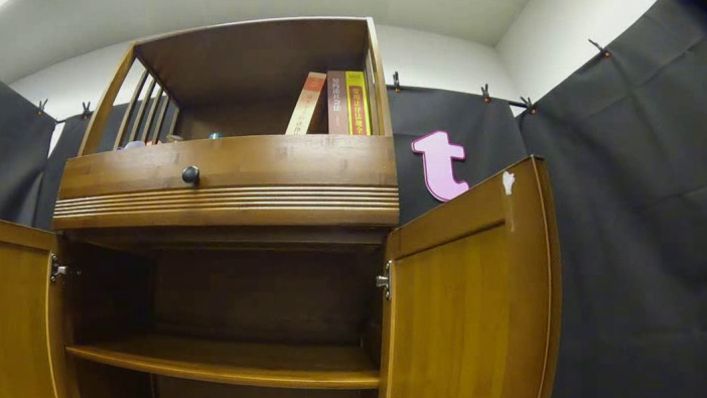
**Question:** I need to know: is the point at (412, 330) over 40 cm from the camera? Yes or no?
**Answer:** no

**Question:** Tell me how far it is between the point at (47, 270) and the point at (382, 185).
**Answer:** roughly 57.0 cm

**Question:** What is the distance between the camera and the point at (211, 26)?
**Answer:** roughly 66.9 cm

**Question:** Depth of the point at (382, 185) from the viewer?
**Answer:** roughly 45.3 cm

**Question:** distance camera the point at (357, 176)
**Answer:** roughly 45.5 cm

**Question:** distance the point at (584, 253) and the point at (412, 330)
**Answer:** roughly 86.3 cm

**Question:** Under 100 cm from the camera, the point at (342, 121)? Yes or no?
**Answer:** yes

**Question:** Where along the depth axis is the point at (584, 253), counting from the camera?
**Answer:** roughly 84.4 cm

